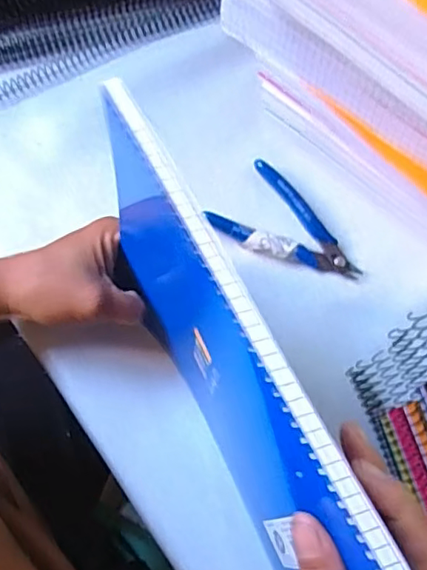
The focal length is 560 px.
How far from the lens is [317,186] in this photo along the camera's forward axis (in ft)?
1.55

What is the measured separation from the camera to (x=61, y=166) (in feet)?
1.52

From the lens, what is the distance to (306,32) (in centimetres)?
40.0

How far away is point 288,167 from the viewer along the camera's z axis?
47.8 cm

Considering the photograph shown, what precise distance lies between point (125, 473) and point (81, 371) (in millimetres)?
80

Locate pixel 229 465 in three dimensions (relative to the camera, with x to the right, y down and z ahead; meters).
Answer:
(0.011, 0.125, 0.370)

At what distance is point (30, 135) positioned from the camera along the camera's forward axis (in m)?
0.47

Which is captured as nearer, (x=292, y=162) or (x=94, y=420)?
(x=94, y=420)

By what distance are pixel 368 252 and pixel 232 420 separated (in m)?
0.17

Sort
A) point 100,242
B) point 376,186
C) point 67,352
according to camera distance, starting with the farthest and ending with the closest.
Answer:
point 376,186
point 67,352
point 100,242

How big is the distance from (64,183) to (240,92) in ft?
0.54

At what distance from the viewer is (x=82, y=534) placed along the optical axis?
1.625 ft

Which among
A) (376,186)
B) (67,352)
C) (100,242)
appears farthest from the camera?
(376,186)

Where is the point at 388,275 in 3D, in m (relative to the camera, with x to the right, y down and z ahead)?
(0.134, -0.005, 0.440)

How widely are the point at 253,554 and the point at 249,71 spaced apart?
1.246ft

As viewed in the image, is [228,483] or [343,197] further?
[343,197]

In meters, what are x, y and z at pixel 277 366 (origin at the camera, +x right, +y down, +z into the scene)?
(0.023, 0.030, 0.197)

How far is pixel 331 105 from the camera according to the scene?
17.05 inches

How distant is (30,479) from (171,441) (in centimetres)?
21.0

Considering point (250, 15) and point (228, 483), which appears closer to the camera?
point (228, 483)

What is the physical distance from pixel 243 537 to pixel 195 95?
1.176ft

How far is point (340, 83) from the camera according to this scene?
1.351 ft

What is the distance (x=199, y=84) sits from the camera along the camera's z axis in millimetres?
502
